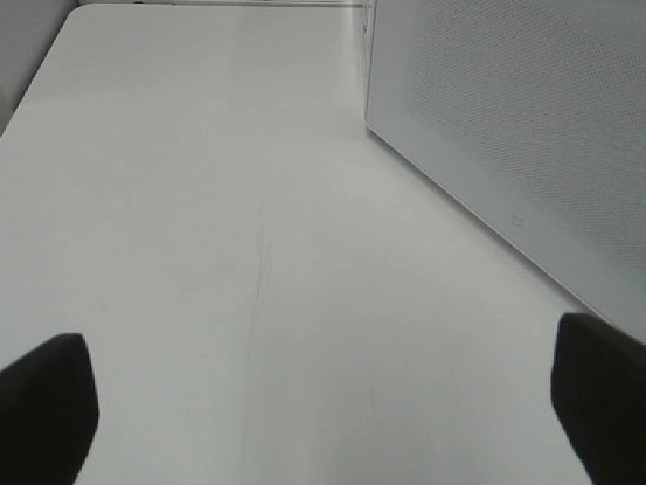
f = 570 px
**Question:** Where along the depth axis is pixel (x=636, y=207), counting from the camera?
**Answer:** Close to 344 mm.

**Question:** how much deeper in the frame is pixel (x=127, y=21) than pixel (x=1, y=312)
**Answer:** Estimated 268 mm.

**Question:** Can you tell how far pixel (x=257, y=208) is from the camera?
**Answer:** 485 mm.

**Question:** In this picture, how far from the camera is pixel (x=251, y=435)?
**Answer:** It's roughly 358 mm from the lens.

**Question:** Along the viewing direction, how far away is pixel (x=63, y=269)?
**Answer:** 440 mm or so.

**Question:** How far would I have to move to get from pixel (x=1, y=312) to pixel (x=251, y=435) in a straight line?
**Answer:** About 204 mm, straight-line.

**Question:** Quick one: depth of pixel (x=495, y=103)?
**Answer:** Pixel (x=495, y=103) sits about 399 mm away.

